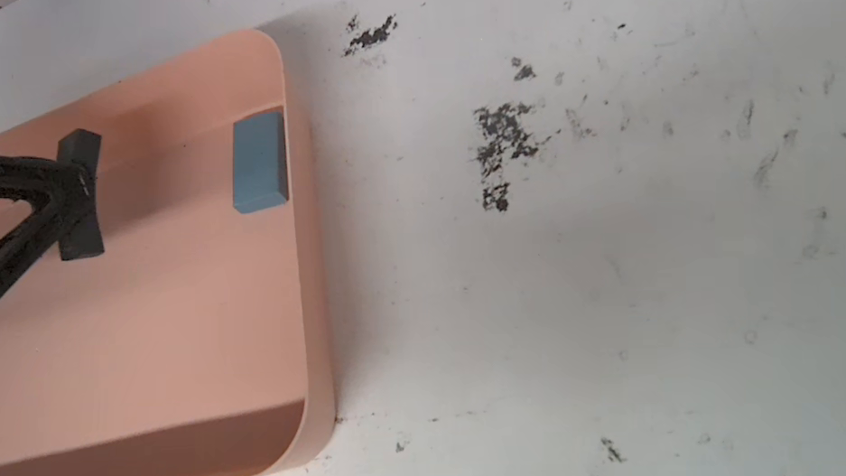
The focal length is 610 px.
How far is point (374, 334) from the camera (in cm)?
25.6
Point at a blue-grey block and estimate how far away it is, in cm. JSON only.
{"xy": [263, 175], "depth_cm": 28.6}
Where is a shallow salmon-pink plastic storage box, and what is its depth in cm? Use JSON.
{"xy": [143, 374], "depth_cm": 29.1}
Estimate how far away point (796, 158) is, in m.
0.216
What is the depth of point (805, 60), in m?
0.224
